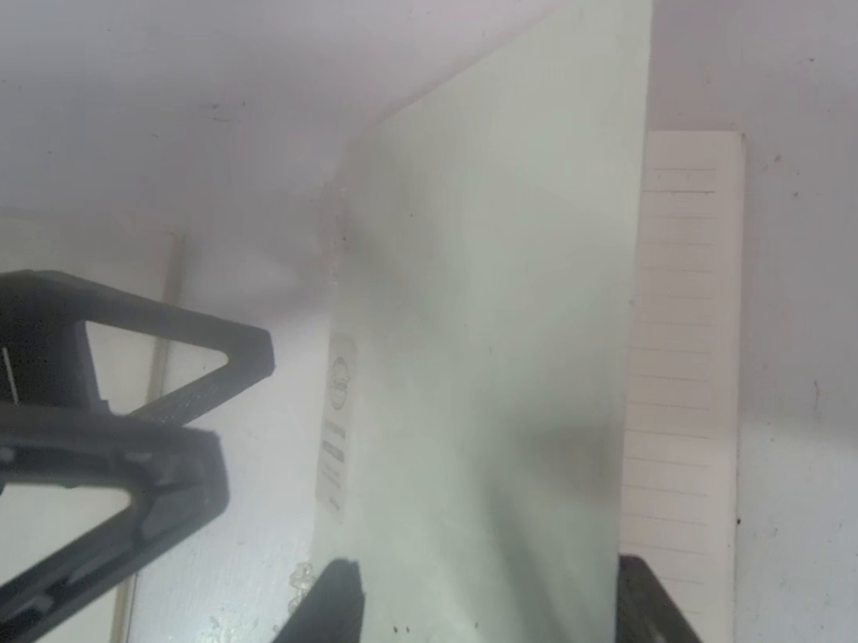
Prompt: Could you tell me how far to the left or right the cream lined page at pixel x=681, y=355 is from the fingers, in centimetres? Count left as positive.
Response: -7

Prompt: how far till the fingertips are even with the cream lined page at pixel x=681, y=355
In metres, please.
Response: 0.07

